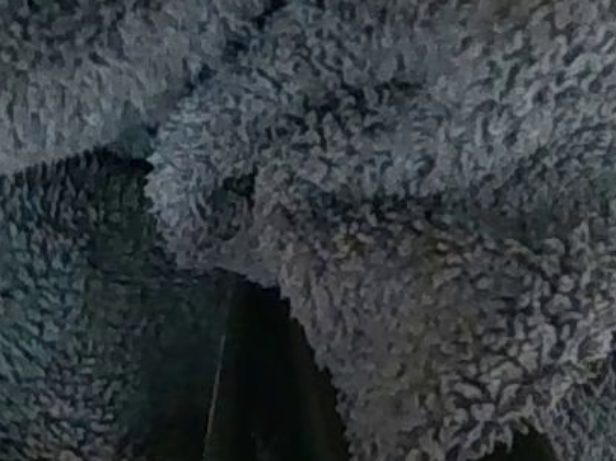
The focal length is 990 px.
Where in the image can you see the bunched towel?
(21, 32)

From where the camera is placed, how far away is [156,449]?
0.120 metres

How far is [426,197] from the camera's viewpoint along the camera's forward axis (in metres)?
0.097

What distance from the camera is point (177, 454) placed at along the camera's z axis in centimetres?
12.0

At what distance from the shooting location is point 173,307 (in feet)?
0.396

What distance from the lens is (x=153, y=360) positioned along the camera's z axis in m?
0.120

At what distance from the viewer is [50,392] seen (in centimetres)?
11.6
